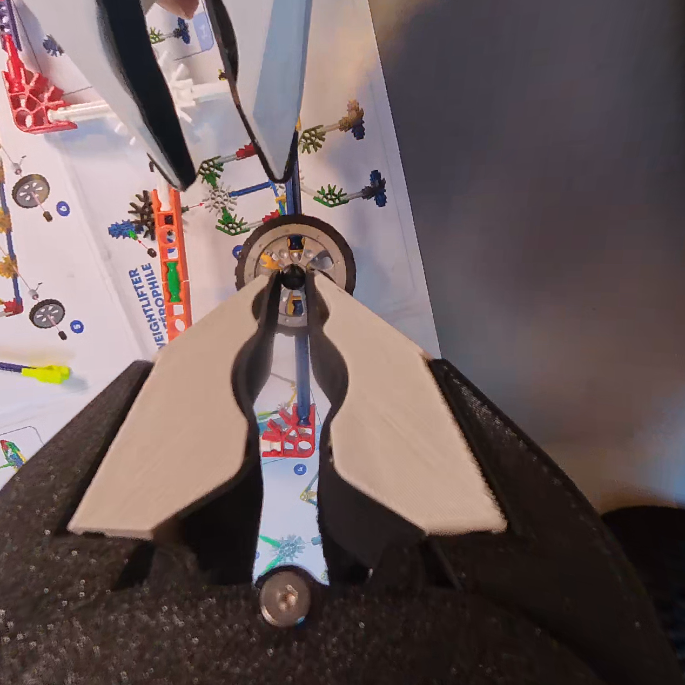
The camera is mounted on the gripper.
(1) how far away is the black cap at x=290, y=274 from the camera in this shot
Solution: 148 mm.
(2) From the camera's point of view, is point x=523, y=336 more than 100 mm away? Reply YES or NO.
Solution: YES.
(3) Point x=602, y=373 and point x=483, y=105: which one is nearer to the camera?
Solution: Point x=483, y=105.
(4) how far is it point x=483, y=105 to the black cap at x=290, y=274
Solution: 123 mm.
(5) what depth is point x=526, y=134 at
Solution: 201 mm.
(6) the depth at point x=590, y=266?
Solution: 223 mm.
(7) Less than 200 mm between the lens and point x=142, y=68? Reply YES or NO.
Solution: YES.
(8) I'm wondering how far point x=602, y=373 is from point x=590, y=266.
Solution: 58 mm.
